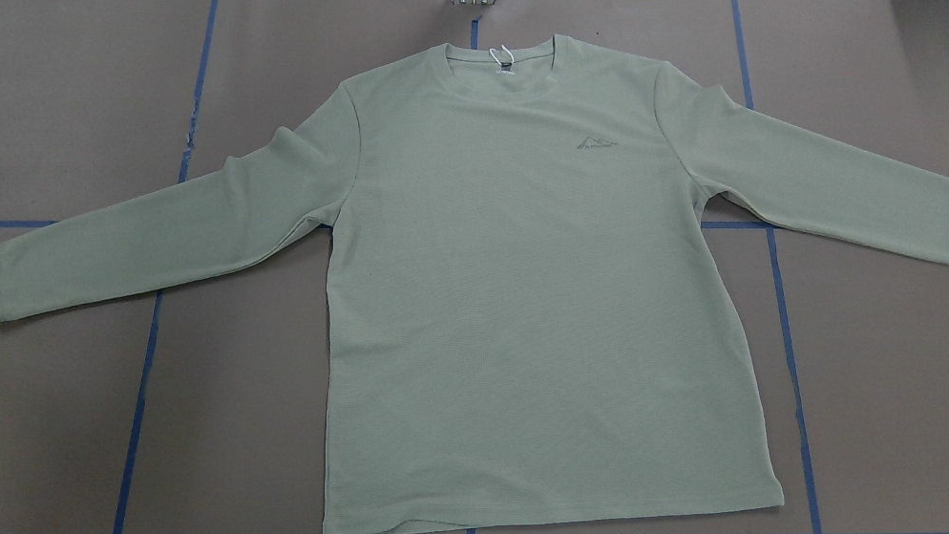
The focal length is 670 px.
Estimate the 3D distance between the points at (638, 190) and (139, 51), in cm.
76.2
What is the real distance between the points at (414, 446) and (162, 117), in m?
0.600
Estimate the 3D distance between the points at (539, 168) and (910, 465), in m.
0.591
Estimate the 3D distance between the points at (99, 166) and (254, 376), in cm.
39.3
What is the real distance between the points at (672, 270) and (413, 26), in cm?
54.0
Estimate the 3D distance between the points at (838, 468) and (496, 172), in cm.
57.0
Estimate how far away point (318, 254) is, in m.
0.885
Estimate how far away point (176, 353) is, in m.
0.828
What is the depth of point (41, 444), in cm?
78.9
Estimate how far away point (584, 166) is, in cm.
93.1
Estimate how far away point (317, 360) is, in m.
0.831
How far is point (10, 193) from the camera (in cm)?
90.6
